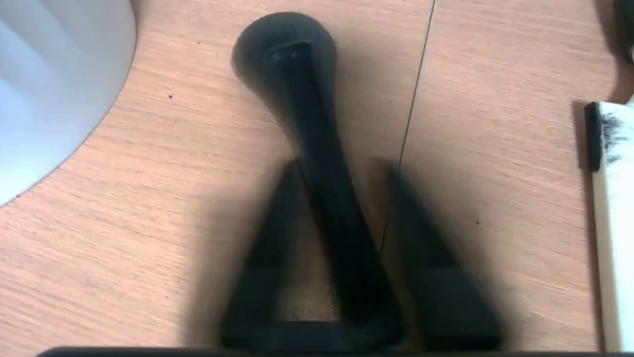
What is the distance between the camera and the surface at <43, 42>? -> The depth is 11.5 centimeters.
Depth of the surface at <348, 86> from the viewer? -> Close to 14.7 centimeters.
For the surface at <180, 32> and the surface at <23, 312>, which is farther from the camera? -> The surface at <180, 32> is deeper.
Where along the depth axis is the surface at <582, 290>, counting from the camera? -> Roughly 11.8 centimeters.
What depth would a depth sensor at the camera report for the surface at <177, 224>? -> About 13.3 centimeters.
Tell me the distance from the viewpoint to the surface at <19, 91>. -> Roughly 11.4 centimeters from the viewpoint.
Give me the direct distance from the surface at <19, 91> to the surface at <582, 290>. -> Around 21.6 centimeters.
